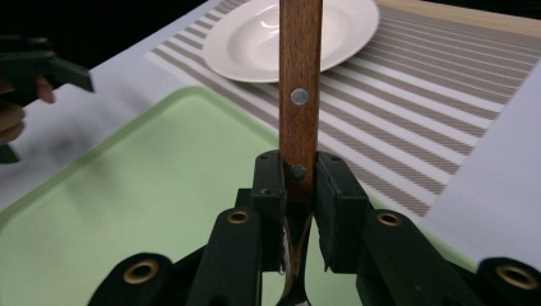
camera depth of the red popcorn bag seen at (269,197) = Not in the image.
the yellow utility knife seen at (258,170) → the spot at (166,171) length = No yellow utility knife in this image.
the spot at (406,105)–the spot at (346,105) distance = 2.2 in.
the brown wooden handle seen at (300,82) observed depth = 3.3 in.
